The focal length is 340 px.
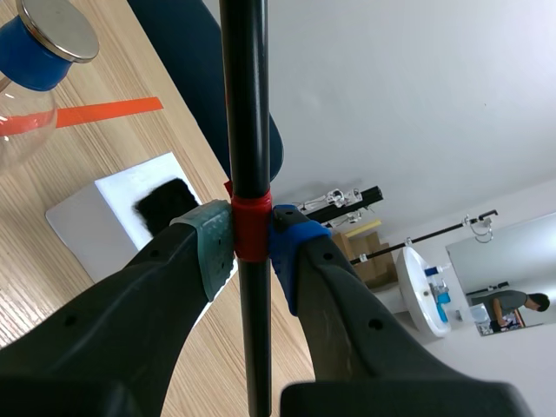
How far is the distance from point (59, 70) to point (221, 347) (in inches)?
14.07

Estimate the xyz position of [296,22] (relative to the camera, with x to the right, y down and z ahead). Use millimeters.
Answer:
(47, -664, 1214)

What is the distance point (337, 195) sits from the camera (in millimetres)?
1830

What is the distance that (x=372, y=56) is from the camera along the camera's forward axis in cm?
135.6

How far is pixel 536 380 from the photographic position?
196.9 centimetres

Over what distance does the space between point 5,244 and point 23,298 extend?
4.6cm

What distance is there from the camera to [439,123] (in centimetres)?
168.2

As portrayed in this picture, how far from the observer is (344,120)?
161.2cm

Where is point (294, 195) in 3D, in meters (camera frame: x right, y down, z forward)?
(0.068, -0.070, 2.071)

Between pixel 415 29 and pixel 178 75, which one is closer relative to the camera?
pixel 178 75

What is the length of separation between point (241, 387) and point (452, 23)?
1.421m

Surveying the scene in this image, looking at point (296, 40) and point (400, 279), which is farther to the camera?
point (400, 279)

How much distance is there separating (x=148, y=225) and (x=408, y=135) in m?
1.663

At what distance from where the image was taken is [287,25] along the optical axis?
1222 mm

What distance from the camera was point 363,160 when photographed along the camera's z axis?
186.0 cm

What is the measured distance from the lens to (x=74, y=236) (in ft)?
1.006

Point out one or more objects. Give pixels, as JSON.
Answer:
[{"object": "red band", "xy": [248, 228]}]

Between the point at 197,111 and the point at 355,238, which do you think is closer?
the point at 197,111
